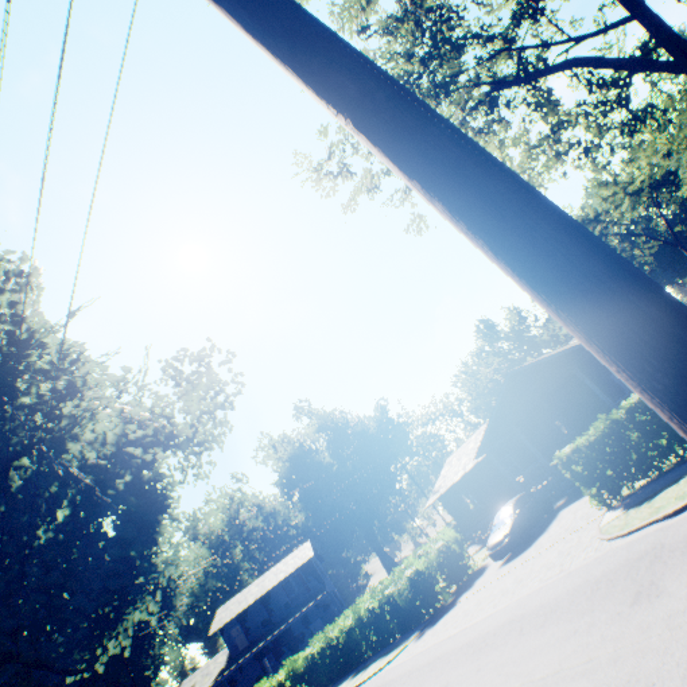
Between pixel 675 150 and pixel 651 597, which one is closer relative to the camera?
pixel 651 597

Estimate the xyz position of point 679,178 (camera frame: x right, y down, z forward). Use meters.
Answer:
(35.87, -17.53, 44.02)

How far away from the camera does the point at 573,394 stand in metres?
26.4

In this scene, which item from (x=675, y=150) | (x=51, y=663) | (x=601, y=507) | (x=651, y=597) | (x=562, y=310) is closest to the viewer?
(x=562, y=310)

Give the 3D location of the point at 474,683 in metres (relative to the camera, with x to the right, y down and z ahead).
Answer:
(2.90, 7.45, 9.07)

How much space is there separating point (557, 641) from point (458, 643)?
585 cm

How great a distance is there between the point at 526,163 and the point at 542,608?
18.6 m

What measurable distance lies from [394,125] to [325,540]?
86.6m

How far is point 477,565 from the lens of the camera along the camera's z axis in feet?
74.6

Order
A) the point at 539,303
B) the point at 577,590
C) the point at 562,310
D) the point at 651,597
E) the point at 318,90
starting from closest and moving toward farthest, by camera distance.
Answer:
the point at 562,310, the point at 539,303, the point at 318,90, the point at 651,597, the point at 577,590

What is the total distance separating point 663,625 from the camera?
5.85m

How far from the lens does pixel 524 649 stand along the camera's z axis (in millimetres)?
8670

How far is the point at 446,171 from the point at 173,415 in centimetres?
2104

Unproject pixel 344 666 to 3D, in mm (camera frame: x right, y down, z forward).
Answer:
(123, 18005, 23616)

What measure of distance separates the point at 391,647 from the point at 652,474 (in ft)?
47.0

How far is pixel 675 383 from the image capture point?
34.3 inches

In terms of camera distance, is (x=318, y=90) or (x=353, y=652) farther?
(x=353, y=652)

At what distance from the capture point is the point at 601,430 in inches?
521

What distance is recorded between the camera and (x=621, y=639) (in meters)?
6.35

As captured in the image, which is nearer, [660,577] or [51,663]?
[660,577]

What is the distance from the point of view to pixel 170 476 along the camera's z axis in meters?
21.0

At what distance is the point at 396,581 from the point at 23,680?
4818 centimetres

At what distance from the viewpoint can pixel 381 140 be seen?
1324mm
